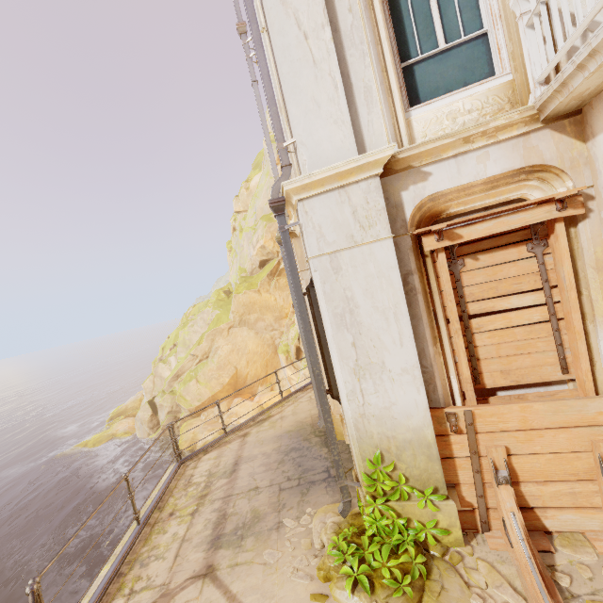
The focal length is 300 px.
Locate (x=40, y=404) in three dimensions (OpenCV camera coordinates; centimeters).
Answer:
(-5795, 2295, 6706)

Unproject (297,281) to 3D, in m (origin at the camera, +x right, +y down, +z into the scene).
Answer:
(-0.06, -0.27, 4.02)

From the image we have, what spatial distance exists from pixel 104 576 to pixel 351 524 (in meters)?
3.67

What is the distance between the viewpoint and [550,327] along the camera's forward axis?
3.50 meters

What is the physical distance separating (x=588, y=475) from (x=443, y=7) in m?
5.71

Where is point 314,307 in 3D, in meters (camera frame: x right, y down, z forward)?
(0.18, 0.09, 4.20)

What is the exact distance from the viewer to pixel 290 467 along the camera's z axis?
6051 millimetres

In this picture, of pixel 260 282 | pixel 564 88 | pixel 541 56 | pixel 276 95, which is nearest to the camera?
pixel 564 88

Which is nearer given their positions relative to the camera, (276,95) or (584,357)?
(584,357)

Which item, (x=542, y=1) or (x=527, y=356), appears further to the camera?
(x=527, y=356)

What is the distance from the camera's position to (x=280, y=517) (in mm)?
4777

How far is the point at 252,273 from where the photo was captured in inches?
1152

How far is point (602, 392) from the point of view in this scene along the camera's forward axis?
3354 mm

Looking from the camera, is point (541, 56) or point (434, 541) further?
point (434, 541)

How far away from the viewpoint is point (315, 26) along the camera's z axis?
356 cm

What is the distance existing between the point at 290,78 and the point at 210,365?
28248 millimetres

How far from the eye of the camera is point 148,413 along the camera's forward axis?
30.1 meters

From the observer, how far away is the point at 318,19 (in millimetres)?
3541

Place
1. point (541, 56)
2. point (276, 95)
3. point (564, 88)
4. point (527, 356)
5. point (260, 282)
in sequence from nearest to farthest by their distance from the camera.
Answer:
point (564, 88) → point (541, 56) → point (527, 356) → point (276, 95) → point (260, 282)

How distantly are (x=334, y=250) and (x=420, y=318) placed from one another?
1.36 meters

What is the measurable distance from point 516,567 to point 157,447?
3392cm

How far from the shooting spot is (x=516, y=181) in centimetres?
341

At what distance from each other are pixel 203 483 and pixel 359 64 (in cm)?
756
